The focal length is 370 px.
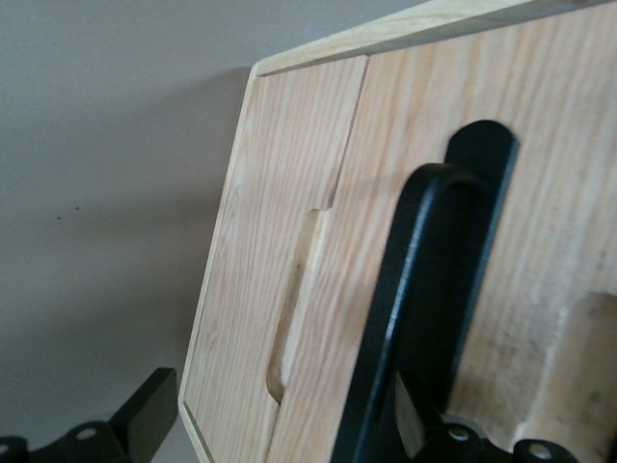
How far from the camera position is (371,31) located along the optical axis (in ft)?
0.59

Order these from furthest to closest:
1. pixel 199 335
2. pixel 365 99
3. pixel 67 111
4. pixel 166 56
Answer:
pixel 199 335, pixel 166 56, pixel 67 111, pixel 365 99

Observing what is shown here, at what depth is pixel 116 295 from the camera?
31.9 cm

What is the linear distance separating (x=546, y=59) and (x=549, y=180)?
4.1cm

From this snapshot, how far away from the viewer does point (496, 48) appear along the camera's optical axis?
0.455ft

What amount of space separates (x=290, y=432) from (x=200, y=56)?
29.4 centimetres

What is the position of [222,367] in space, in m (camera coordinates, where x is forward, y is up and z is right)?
(0.299, -0.105, -0.071)

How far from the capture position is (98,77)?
27.8cm

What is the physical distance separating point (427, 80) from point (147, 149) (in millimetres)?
235

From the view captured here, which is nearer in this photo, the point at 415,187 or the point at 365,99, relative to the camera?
the point at 415,187

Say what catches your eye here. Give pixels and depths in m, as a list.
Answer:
- handle [415,319]: 0.138 m

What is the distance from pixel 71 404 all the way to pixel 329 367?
259 mm

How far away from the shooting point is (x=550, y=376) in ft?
0.39

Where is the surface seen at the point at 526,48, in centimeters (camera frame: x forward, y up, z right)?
(13.0, 6.6, 7.5)

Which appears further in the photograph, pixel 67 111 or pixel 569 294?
pixel 67 111

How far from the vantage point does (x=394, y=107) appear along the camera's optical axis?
0.18 meters

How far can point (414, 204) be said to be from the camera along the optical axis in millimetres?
133

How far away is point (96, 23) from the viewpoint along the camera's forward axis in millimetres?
270
